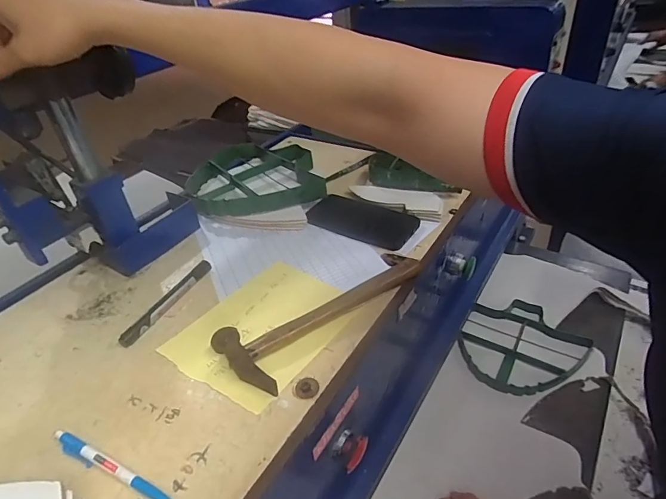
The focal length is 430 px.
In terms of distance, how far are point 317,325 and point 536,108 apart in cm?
29.6

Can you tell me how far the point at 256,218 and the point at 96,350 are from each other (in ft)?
0.905

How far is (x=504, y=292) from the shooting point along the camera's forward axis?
0.870 m

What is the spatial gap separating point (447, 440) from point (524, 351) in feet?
0.772

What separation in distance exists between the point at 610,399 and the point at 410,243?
48.2 centimetres

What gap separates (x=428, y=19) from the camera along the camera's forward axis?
900 mm

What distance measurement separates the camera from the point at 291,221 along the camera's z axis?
0.640m

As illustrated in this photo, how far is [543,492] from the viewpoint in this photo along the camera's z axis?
0.606 m

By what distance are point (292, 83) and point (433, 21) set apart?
69.3cm

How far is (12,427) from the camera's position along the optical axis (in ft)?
1.325

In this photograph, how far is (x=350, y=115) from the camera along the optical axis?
339 millimetres

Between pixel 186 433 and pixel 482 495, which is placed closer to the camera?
pixel 186 433

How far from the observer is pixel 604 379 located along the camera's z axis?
0.738 meters

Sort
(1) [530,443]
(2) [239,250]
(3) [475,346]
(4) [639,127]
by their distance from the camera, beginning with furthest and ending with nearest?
(3) [475,346] > (1) [530,443] > (2) [239,250] > (4) [639,127]

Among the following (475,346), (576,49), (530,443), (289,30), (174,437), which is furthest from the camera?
(576,49)

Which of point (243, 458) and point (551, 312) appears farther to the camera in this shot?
point (551, 312)

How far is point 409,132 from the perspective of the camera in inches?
12.91

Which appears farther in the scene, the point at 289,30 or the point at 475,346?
the point at 475,346

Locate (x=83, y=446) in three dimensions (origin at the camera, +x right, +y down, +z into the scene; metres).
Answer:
(-0.219, 0.173, 0.378)

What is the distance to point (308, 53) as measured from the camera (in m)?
0.331

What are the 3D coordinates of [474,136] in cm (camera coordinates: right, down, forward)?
(10.6, -8.4, 32.1)

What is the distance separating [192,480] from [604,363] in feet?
2.367

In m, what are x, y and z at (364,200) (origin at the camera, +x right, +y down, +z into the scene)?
(0.049, -0.075, 0.654)
